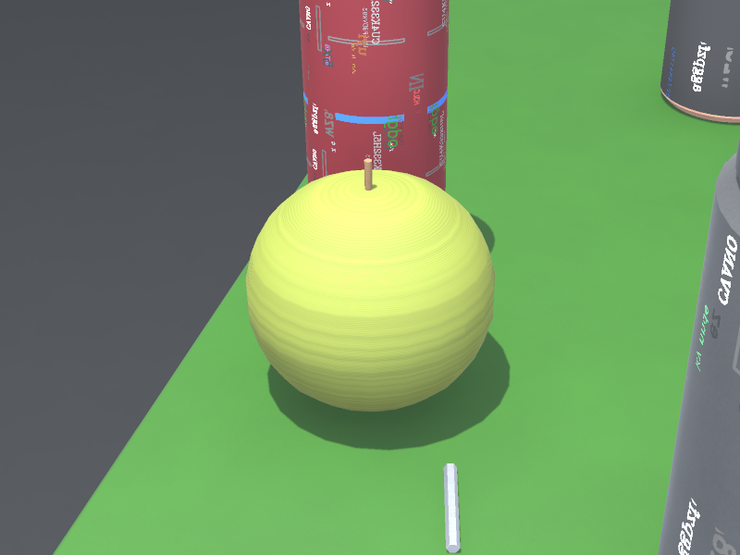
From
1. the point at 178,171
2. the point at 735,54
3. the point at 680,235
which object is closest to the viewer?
the point at 680,235

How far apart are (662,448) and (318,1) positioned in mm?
188

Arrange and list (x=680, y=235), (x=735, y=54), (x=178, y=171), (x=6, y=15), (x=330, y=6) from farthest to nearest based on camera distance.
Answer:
(x=6, y=15), (x=178, y=171), (x=735, y=54), (x=680, y=235), (x=330, y=6)

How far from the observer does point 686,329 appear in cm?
45.6

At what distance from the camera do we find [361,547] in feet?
1.199

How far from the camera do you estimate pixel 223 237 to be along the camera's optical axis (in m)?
1.697

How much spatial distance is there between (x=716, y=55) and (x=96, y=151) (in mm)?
1472

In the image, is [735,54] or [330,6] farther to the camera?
[735,54]

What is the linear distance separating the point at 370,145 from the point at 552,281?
0.102 metres

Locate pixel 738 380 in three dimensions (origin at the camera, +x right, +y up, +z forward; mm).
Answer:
(85, -24, 280)

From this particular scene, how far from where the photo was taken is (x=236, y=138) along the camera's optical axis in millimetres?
1955

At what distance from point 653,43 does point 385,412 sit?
0.359 m

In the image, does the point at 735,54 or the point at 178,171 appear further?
the point at 178,171

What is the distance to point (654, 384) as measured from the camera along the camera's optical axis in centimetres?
42.9

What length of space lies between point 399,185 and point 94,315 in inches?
47.36

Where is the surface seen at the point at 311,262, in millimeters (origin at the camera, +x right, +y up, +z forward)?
(-18, 5, 377)

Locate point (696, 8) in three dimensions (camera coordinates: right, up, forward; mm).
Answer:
(155, 128, 579)

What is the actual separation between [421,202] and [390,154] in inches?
2.03

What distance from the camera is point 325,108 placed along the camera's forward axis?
432 millimetres

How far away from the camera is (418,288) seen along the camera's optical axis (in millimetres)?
374

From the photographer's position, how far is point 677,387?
427mm

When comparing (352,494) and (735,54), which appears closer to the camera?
(352,494)

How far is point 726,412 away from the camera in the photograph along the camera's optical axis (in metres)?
0.287
